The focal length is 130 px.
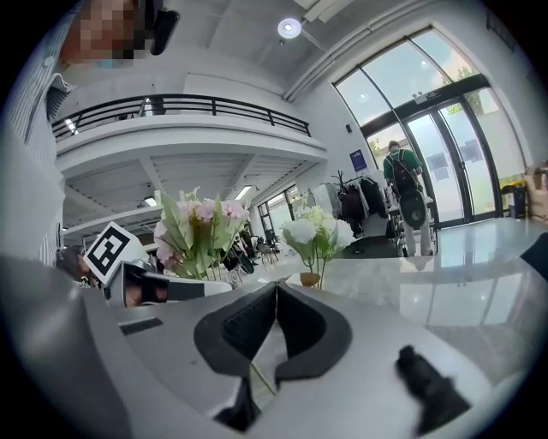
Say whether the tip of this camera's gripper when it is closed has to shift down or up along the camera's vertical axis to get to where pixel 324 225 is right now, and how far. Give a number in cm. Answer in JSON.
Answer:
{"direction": "up", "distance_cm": 4.1}

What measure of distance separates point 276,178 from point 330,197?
2291 millimetres

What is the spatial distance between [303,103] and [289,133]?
219.0 centimetres

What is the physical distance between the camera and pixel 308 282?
17.52 inches

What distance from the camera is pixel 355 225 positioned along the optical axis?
2.468 m

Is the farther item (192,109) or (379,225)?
(379,225)

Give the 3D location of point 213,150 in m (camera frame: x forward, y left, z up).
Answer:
(1.849, 1.018, 1.114)

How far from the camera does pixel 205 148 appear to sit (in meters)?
1.738

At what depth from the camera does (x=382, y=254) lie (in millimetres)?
1939

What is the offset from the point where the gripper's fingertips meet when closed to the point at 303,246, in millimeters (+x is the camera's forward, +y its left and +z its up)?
(136, -60, 0)

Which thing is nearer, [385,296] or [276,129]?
[385,296]

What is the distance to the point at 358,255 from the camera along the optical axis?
2334mm

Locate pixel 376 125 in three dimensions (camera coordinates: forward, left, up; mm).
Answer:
(2239, -2404, 2238)

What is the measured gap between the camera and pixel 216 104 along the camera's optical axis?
1951 millimetres

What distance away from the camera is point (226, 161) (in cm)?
271.4

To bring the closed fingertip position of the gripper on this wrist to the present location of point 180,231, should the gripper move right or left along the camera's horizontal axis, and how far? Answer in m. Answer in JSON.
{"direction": "left", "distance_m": 0.116}

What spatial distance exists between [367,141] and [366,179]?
112.2cm

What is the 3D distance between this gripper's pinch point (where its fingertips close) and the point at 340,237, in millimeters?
164

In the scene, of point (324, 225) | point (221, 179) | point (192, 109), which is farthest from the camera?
point (221, 179)

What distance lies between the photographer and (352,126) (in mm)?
2538

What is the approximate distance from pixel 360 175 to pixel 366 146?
2.352 ft

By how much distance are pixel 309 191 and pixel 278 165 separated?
3.894 ft

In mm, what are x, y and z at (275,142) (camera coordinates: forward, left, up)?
(2307, 16, 1479)

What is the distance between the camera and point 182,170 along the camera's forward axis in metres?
2.413

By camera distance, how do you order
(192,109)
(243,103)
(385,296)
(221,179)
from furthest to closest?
(221,179), (243,103), (192,109), (385,296)

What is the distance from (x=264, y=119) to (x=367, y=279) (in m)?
3.385
